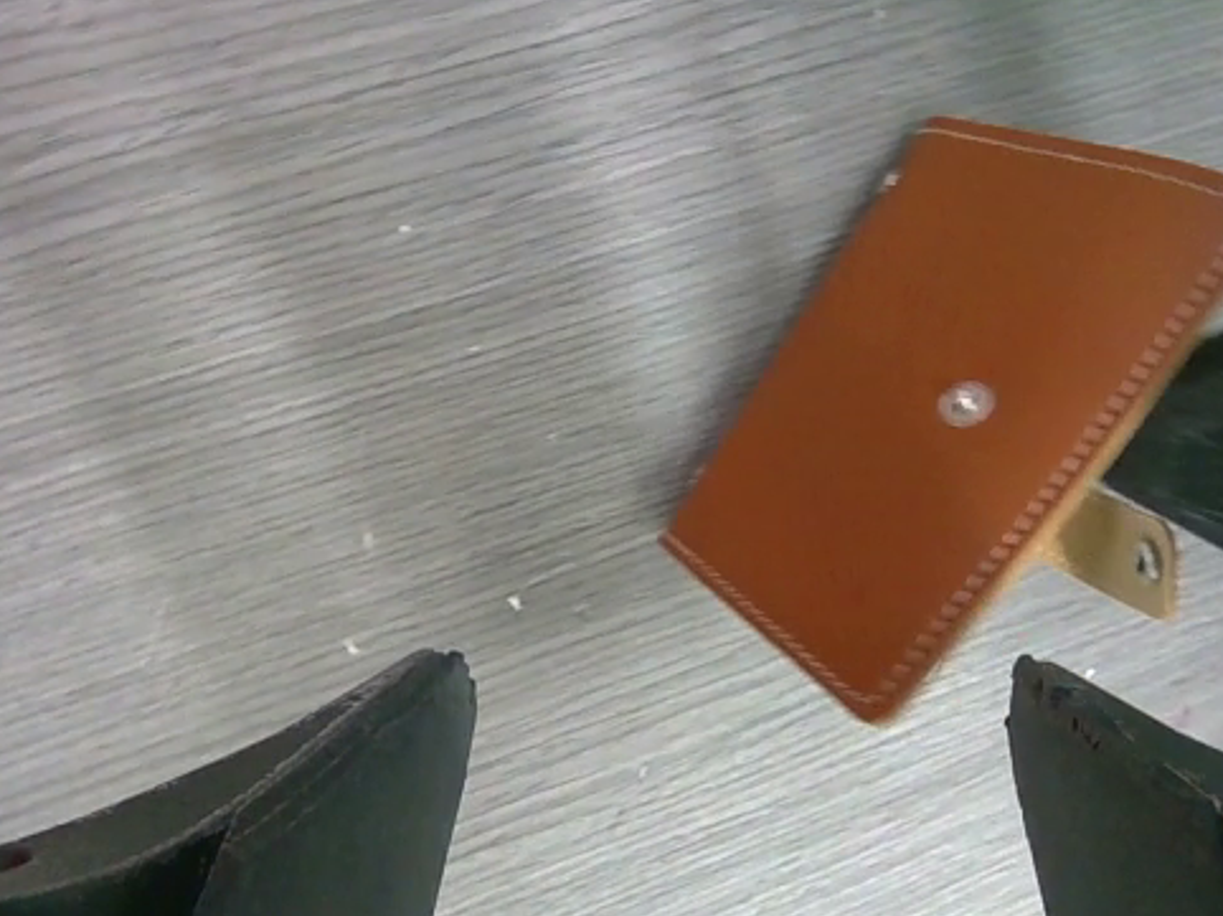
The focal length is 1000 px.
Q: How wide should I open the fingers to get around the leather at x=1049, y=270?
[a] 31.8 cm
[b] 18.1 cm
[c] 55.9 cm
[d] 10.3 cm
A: d
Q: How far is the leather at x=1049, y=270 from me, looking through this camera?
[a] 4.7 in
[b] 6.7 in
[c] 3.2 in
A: b
